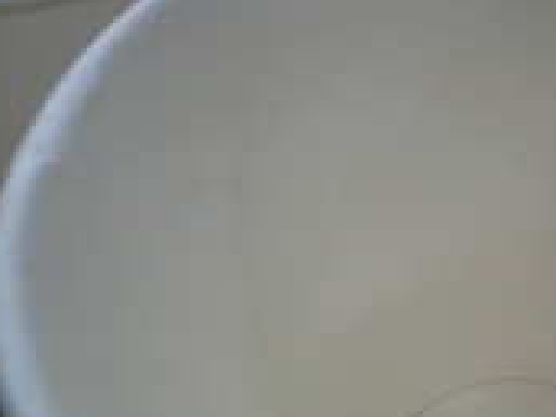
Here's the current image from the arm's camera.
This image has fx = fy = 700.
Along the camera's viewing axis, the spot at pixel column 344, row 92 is 11.6 centimetres out.
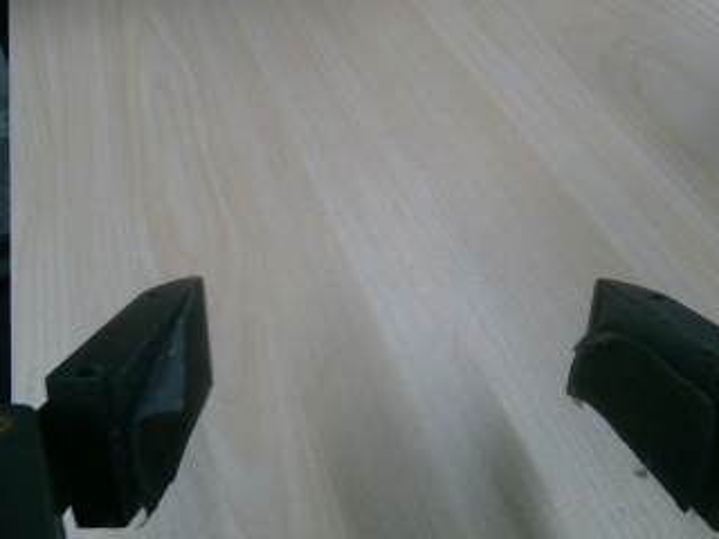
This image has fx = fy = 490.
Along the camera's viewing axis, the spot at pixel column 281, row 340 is 14.6 centimetres out.
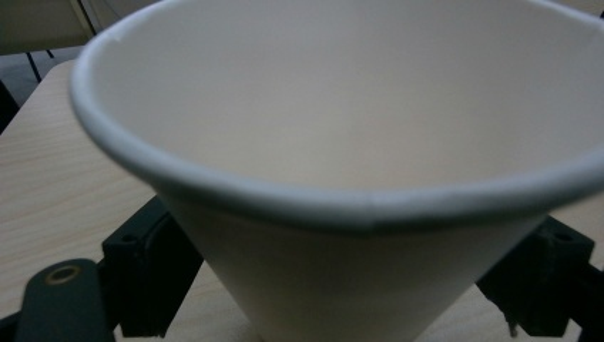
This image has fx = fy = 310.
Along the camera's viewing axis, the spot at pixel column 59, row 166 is 20.4 centimetres out.
